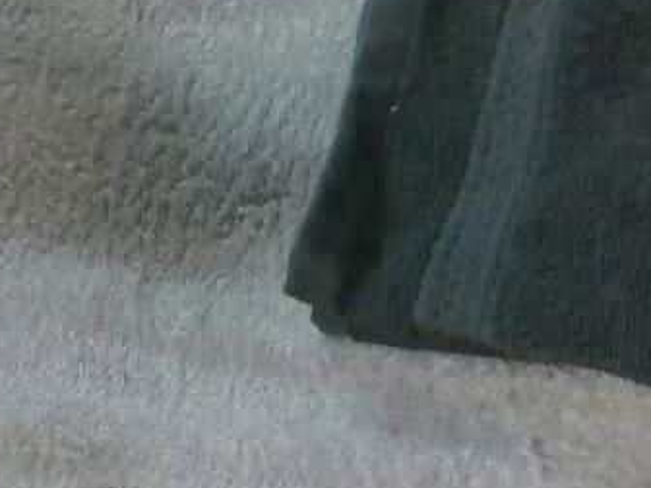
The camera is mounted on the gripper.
### Tell me how much more distant the point at (303, 41) is than the point at (483, 343). I need it in centimeters. Use a full sentence.
The point at (303, 41) is more remote from the camera than the point at (483, 343) by 6.3 cm.

### Tell me how much more distant the point at (247, 51) is than the point at (537, 361). I need it in centimeters. Use a full sentence.
The point at (247, 51) is more remote from the camera than the point at (537, 361) by 7.8 cm.

### Tell me how much more distant the point at (287, 12) is than the point at (605, 194). I need it in centimeters. Use a full sentence.
The point at (287, 12) is more remote from the camera than the point at (605, 194) by 8.3 cm.

### Straight-line distance, the point at (502, 382) to the point at (483, 343) in centimeters? Use a full sentence.
The point at (502, 382) and the point at (483, 343) sit about 1.4 cm from each other.

